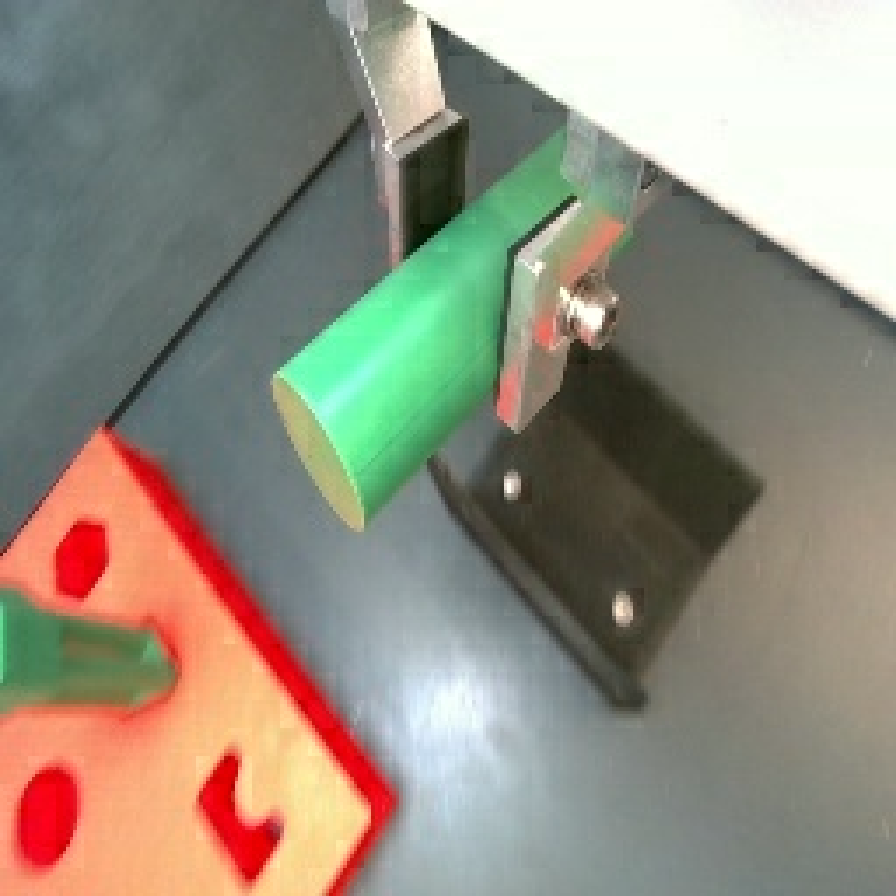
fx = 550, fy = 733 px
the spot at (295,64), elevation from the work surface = 4 cm.
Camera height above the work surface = 31 cm.
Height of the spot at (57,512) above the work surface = 5 cm.
